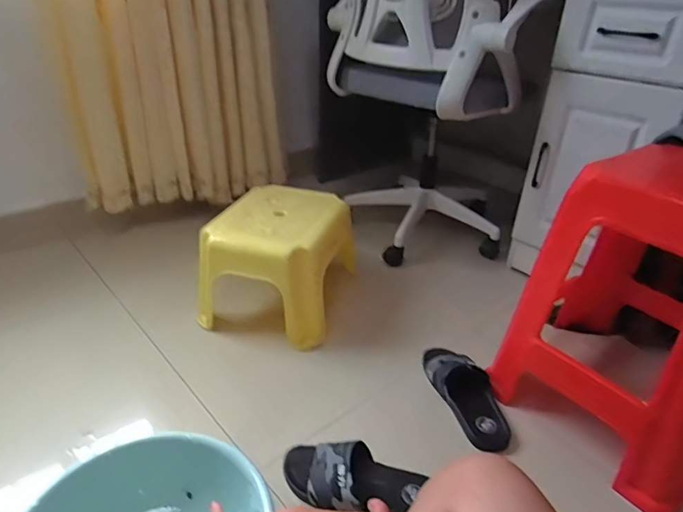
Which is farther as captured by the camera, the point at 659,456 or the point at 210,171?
the point at 210,171

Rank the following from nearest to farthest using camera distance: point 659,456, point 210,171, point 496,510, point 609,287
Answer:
point 496,510 < point 659,456 < point 609,287 < point 210,171

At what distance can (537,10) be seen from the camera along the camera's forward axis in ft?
3.732

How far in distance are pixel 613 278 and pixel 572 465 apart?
0.463 metres

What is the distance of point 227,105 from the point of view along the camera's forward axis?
5.242ft

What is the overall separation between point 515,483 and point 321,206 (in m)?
0.827

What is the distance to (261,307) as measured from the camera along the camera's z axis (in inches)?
43.07

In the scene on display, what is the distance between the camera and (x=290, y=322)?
1.053 m

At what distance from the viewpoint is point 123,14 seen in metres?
1.335

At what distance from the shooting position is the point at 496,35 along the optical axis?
109.1cm

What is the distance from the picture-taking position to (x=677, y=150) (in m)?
0.857

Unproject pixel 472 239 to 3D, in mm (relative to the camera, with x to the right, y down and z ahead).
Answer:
(426, -53, 1555)

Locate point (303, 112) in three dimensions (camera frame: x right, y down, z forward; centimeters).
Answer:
(-15.4, -58.9, 200.2)

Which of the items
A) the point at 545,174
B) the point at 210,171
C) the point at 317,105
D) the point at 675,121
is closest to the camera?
the point at 675,121

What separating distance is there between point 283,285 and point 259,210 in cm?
22.9

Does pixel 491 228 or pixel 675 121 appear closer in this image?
pixel 675 121

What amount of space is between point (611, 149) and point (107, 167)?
137.9cm

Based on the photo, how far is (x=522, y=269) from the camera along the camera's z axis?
143.7cm

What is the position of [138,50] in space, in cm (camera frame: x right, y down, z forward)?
(-57.6, -58.2, 139.0)

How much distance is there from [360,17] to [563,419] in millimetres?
1097

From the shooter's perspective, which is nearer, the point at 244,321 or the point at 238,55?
the point at 244,321

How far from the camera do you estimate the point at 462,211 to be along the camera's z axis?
1.554 m

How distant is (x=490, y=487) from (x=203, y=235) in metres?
0.783
